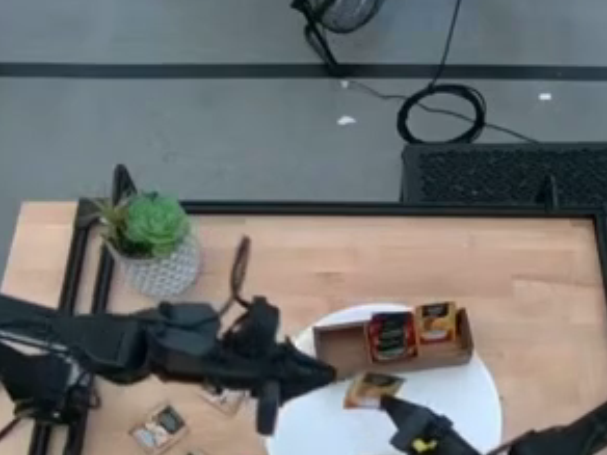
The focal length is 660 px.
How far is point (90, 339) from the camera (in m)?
0.727
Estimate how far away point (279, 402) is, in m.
0.704
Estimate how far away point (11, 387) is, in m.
0.885
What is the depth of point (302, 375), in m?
0.773
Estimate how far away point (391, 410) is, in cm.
83.6
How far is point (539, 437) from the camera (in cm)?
73.3
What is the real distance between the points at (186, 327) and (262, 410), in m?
0.120
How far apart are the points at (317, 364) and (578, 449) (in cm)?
31.1
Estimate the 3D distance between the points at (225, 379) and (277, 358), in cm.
7.1
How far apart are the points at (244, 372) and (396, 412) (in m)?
0.202
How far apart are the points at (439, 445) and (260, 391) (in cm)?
22.9
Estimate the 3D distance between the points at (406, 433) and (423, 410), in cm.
3.2
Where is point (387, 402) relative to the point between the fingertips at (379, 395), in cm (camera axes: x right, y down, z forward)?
1.0, 0.6, -1.6
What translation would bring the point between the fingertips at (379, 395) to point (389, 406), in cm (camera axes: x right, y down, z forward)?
1.2, 1.0, -2.0
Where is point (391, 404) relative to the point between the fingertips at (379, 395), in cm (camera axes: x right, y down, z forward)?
1.5, 0.8, -2.0
